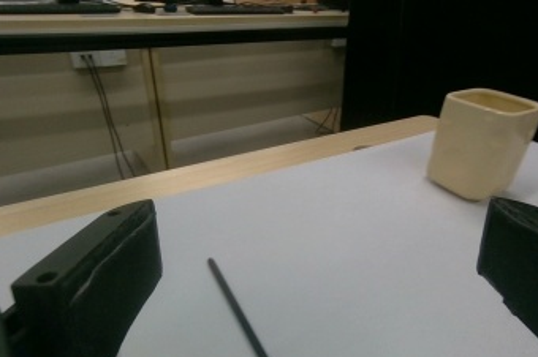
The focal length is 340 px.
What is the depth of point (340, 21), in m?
1.285
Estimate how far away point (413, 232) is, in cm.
34.4
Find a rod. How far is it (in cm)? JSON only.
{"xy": [258, 348], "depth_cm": 22.9}
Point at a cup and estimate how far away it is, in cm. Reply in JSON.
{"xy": [491, 119], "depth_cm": 34.4}
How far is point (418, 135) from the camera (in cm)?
56.3
